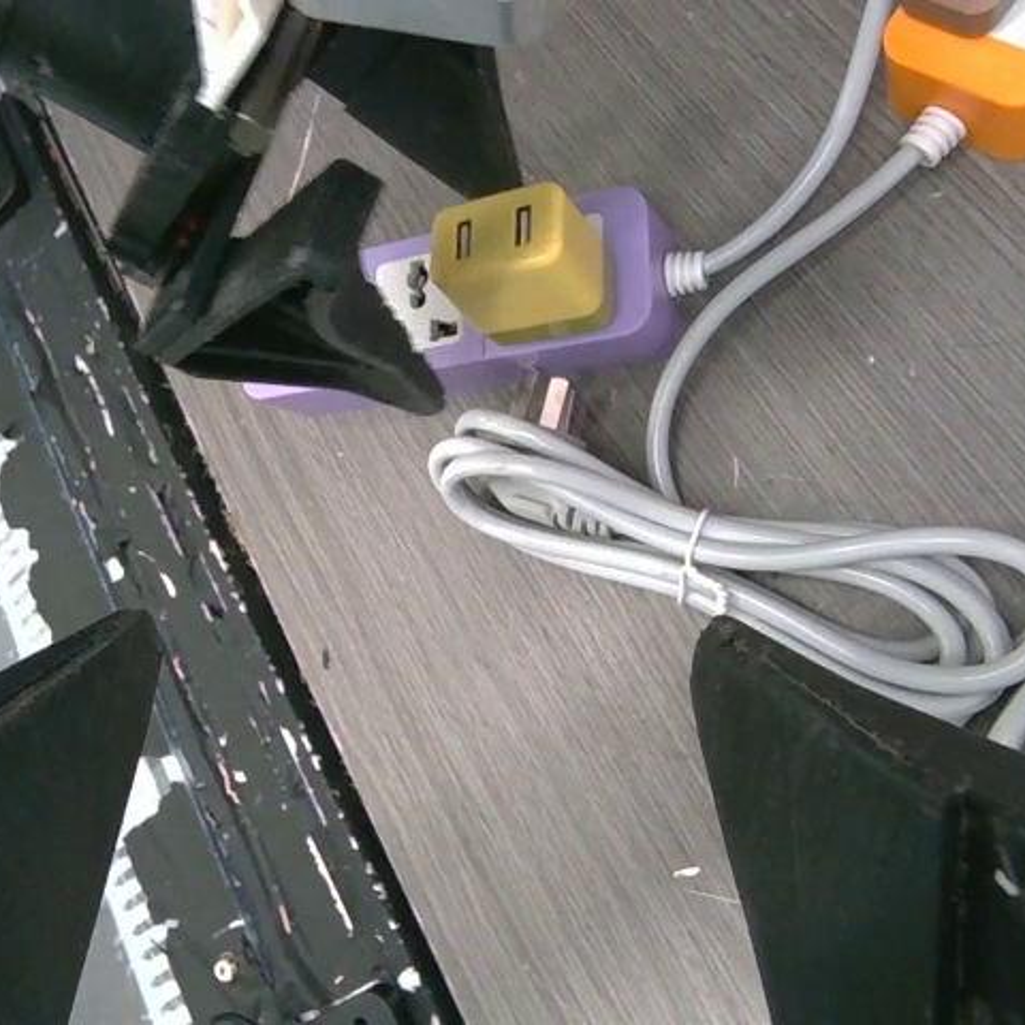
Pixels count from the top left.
Q1. Someone named the side of the yellow plug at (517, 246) that the orange power strip is on and got it right. Which side did they name, left or right?
A1. Right.

Q2. Which way should the gripper drift, right or left, to bump into the orange power strip?
A2. Right.

Q3. Which of the yellow plug or the orange power strip leaves more empty space between itself and the top of the image?
A3. The yellow plug.

Q4. Compared with the yellow plug, does the orange power strip have more room between it and the photo's top edge?
A4. No.

